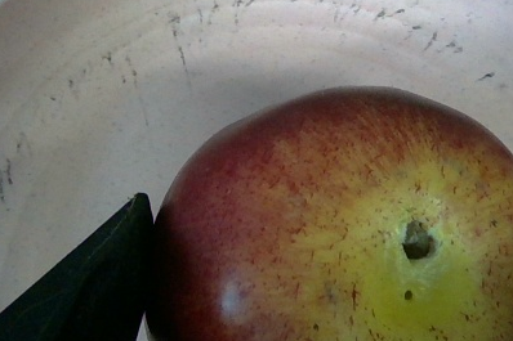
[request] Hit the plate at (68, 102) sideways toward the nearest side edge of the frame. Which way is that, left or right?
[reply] left
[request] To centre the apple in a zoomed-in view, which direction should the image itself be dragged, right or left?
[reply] left
